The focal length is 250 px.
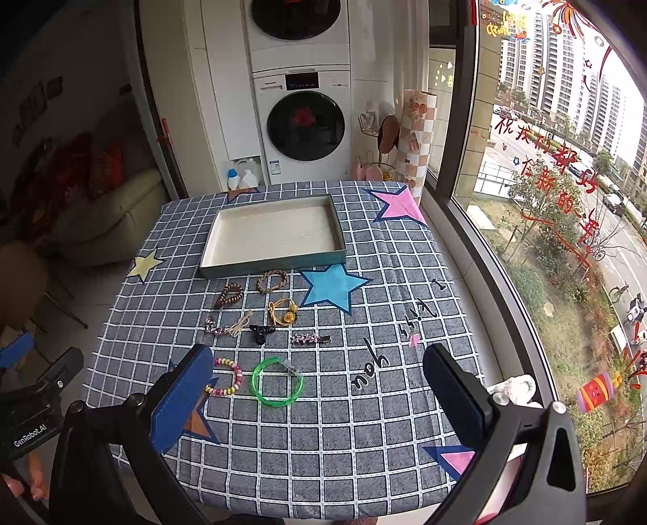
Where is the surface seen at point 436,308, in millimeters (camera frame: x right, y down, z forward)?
(211, 57, 401)

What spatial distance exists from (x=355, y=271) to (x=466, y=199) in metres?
1.143

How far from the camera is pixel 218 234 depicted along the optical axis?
566mm

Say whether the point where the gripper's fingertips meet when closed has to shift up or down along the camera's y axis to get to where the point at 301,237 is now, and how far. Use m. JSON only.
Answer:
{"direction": "up", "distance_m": 0.119}

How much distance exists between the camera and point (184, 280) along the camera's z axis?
1.579 feet

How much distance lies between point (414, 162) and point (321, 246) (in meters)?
0.932

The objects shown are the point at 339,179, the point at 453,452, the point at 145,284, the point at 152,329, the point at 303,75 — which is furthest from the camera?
the point at 339,179

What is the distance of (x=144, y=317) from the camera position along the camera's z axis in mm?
420

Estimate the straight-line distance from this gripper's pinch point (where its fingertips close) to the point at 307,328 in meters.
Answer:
0.271

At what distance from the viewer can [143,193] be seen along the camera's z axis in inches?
44.20

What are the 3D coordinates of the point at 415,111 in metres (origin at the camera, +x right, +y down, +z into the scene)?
(0.458, -0.768, 0.907)

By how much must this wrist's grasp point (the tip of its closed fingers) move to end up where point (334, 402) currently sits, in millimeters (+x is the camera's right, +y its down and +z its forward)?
(24, 140, 186)

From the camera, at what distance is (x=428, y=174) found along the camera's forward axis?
1443 millimetres

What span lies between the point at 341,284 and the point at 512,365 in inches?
35.56

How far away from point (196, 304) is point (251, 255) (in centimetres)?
15.3

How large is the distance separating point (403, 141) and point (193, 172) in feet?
3.845

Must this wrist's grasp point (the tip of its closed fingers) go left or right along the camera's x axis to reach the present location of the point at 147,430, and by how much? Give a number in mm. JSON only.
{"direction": "left", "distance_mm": 53}

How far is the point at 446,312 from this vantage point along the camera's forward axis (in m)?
0.393

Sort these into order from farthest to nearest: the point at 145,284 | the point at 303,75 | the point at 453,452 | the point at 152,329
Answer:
the point at 303,75 → the point at 145,284 → the point at 152,329 → the point at 453,452

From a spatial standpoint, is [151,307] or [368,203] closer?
[151,307]

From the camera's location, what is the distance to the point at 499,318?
0.863 meters

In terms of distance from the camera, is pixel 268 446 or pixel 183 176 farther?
pixel 183 176

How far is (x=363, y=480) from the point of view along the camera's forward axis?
0.782 ft

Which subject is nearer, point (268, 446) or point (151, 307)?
point (268, 446)

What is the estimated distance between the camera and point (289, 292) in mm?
444

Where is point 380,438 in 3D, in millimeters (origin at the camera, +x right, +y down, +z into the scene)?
(86, 220, 277)

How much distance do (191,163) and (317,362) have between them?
135.2 cm
